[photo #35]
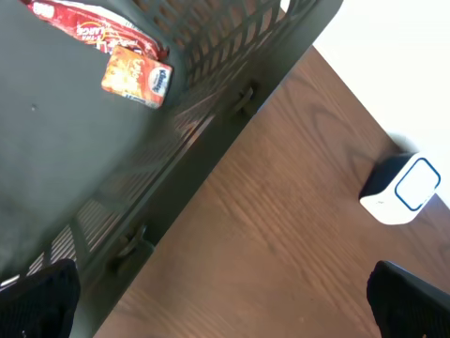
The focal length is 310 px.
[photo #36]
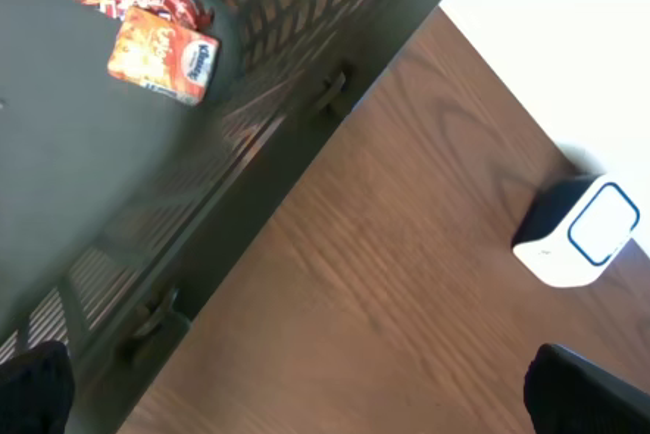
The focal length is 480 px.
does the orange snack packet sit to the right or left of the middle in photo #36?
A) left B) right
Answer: A)
